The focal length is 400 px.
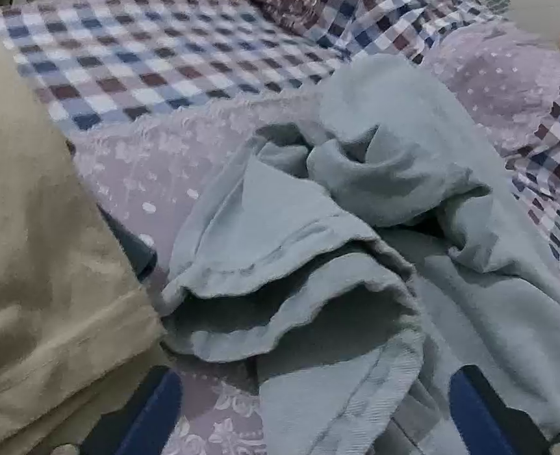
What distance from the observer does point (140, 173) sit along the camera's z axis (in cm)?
25.7

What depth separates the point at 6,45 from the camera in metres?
0.303

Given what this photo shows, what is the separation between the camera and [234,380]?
173 mm

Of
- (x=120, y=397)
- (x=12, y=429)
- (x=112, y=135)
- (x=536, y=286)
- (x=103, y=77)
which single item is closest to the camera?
(x=12, y=429)

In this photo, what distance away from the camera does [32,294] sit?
118 mm

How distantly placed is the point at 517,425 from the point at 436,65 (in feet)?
2.195

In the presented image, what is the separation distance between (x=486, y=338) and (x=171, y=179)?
0.230 meters

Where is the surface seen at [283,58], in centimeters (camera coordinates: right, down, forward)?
(0.2, -24.2, 53.7)

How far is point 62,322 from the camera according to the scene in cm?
12.2

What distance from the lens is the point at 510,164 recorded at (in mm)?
607

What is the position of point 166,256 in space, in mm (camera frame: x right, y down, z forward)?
(-64, 15, 218)

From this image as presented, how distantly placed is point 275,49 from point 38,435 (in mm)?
557

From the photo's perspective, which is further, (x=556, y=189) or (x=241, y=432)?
(x=556, y=189)

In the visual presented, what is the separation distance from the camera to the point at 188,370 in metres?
0.166

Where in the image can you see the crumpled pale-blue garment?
(384, 230)

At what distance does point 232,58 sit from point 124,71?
16.6cm

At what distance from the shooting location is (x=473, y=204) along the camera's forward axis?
22.2 centimetres

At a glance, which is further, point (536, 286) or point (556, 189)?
point (556, 189)
